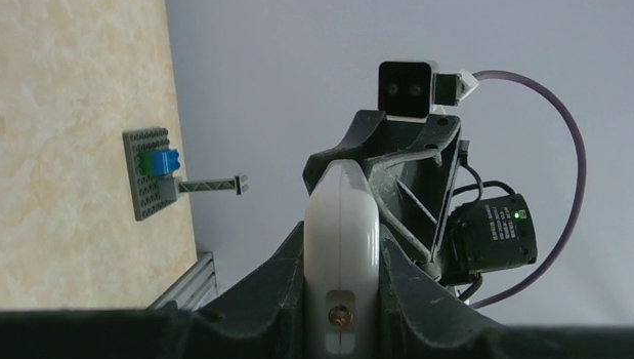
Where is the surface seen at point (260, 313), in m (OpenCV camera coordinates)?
(-0.010, 0.023, 0.078)

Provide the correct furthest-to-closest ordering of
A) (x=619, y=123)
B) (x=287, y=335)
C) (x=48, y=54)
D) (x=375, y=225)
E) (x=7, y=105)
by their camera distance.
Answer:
(x=619, y=123), (x=48, y=54), (x=7, y=105), (x=375, y=225), (x=287, y=335)

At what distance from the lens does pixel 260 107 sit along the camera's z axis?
35.21 inches

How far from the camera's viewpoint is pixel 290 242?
0.405 ft

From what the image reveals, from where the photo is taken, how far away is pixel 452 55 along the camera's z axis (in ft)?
2.77

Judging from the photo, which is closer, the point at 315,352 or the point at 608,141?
the point at 315,352

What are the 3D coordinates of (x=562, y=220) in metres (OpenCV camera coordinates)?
(0.504, 0.083, 0.877)

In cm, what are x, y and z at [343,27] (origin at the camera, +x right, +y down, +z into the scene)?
(5.2, -29.5, 85.4)

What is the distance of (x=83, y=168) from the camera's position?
54.5cm

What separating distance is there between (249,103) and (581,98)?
25.78 inches

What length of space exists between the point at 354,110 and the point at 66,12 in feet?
1.68

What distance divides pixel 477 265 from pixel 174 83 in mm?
737

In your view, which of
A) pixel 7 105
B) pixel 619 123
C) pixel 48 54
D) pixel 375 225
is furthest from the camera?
pixel 619 123

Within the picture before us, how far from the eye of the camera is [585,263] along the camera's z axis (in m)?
0.89

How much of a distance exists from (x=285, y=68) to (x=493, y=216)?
2.073ft

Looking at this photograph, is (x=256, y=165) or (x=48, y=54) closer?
(x=48, y=54)

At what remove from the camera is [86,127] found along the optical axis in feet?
1.82

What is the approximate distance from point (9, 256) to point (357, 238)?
0.45 meters

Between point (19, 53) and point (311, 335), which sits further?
point (19, 53)

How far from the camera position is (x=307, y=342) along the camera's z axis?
0.09 m

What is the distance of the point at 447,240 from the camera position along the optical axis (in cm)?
34.1

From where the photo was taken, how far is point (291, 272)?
3.94 inches

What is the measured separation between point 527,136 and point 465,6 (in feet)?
0.93
